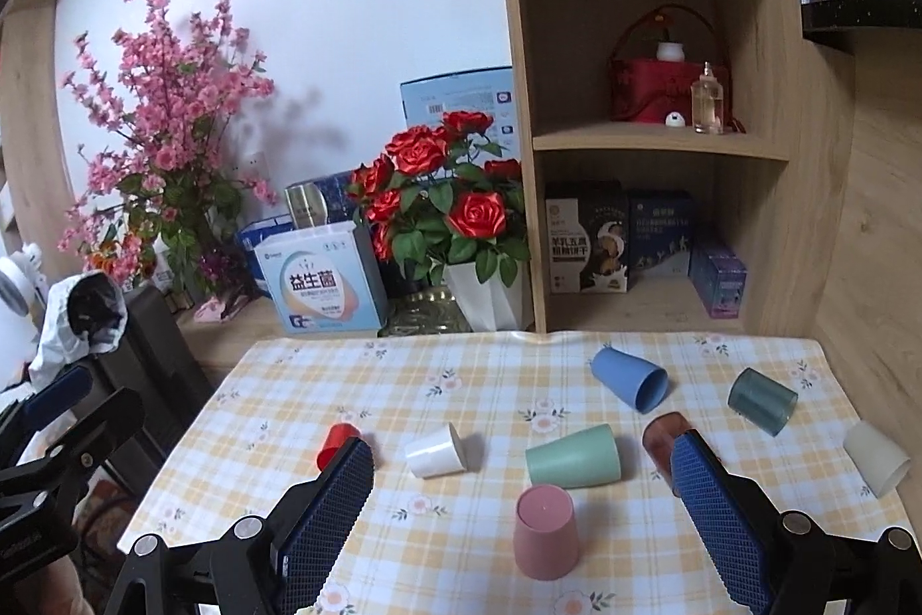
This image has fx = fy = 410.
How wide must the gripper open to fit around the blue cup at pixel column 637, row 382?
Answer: 6 cm
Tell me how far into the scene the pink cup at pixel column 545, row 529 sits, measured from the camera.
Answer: 33 cm
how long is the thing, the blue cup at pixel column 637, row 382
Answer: 12 cm
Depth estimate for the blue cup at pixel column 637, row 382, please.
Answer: 54 cm
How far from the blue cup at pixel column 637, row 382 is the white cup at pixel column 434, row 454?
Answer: 28 cm
